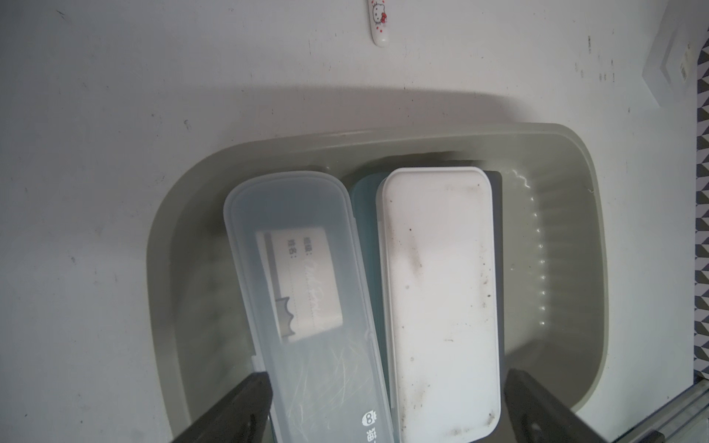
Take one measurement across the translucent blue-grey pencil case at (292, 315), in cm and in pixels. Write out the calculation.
Physical size ≈ 8.0 cm
Edges: (249, 325), (369, 300)
Size in the image = √((369 - 249)² + (325 - 300)²) = 123 px
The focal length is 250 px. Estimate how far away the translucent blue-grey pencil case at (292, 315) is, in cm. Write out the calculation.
Distance = focal length × physical size / size in the image = 250 × 8.0 / 123 = 16.3 cm
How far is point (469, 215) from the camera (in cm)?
20.0
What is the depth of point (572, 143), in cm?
22.3
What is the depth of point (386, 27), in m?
0.228
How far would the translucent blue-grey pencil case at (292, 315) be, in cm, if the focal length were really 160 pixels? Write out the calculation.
Distance = focal length × physical size / size in the image = 160 × 8.0 / 123 = 10.4 cm
